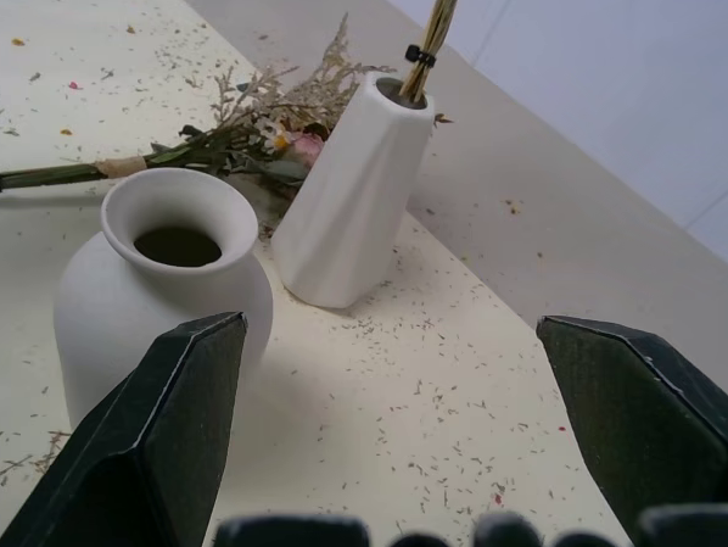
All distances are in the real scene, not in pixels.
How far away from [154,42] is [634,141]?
587 mm

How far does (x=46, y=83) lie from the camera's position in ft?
1.205

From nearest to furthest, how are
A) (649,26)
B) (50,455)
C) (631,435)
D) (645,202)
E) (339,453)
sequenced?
(631,435), (50,455), (339,453), (649,26), (645,202)

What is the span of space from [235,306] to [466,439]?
0.656 ft

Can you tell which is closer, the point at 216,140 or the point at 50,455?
the point at 50,455

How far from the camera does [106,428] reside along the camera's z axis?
0.195 feet

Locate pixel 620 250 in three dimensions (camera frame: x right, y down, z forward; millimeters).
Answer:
(285, -26, 539)

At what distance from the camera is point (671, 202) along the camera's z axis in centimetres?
63.7

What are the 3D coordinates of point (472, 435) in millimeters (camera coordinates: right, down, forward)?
(69, 102, 304)

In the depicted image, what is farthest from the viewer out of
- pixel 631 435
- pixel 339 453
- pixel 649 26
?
pixel 649 26

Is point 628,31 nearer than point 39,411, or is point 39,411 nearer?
point 39,411

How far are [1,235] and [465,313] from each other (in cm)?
30.9

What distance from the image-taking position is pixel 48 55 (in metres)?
0.390

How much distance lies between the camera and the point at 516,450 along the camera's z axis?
309 millimetres

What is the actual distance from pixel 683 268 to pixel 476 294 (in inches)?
13.09

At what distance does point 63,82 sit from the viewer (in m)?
0.376

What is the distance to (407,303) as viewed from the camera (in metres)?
0.359

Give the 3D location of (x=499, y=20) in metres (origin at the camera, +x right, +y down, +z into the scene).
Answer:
(0.193, -0.360, 0.689)

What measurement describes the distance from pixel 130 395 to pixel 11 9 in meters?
0.505

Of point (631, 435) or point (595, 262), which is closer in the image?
point (631, 435)

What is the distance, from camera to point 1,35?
1.262 feet

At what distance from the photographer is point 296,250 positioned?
11.82 inches

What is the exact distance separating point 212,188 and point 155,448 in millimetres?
117
